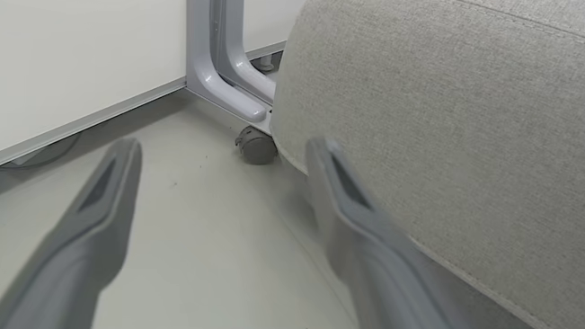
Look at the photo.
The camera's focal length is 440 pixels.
From where the picture was taken, the point at (41, 105) is about 21 inches away.
The range from the camera to the point at (547, 225) is 14 inches.
The range from the camera to the point at (27, 207) is 22 inches.
Of the point at (120, 289) and the point at (424, 115), the more distant from the viewpoint is the point at (120, 289).
The estimated distance from the point at (424, 115) to the point at (41, 105) is 18 inches.
